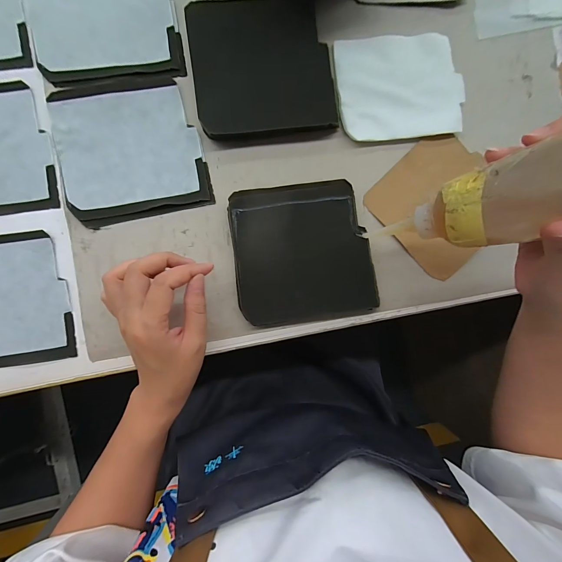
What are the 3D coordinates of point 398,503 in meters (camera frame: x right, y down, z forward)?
(0.089, 0.168, 0.223)

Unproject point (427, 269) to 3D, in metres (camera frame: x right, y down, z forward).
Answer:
(0.158, -0.013, 0.319)

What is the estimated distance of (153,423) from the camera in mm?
265

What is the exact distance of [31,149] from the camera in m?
0.293

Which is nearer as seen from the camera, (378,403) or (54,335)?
(54,335)

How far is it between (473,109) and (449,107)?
0.026m

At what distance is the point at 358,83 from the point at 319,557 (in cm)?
41.1

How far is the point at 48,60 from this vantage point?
11.41 inches

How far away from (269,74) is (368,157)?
131 mm

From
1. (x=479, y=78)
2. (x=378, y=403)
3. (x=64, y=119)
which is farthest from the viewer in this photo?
(x=378, y=403)

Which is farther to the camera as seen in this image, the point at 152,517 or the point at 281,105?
the point at 281,105

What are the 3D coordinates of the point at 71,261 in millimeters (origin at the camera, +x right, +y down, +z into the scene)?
(-209, -19, 293)

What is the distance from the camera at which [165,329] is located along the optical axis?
0.241m

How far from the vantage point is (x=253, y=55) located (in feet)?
0.959

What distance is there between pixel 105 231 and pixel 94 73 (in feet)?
0.522

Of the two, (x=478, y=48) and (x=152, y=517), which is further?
(x=478, y=48)

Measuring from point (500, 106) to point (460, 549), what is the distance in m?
0.411

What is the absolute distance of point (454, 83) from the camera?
1.036ft

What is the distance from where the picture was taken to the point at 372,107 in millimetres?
309

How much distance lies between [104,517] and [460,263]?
0.431m

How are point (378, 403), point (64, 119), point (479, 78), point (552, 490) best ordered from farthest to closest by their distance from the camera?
point (378, 403)
point (479, 78)
point (64, 119)
point (552, 490)

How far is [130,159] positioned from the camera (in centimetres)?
29.5

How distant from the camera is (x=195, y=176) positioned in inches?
11.87
